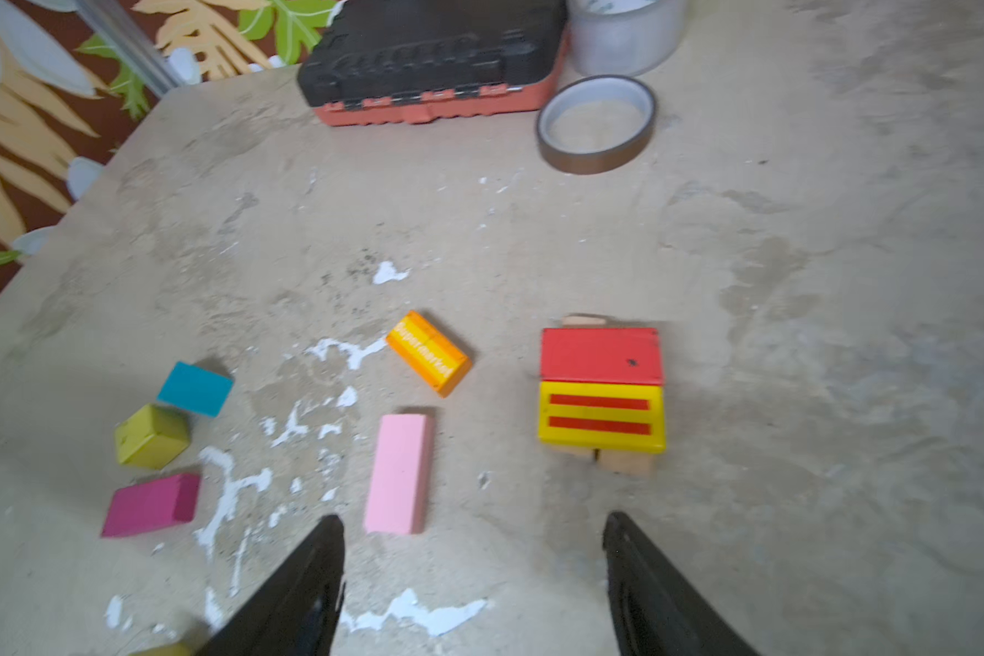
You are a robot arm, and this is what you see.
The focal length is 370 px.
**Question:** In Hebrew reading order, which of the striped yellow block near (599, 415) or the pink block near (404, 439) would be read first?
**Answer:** the striped yellow block

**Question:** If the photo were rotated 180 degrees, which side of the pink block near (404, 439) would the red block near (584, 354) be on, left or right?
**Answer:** left

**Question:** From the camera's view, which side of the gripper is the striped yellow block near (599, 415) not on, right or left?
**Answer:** left

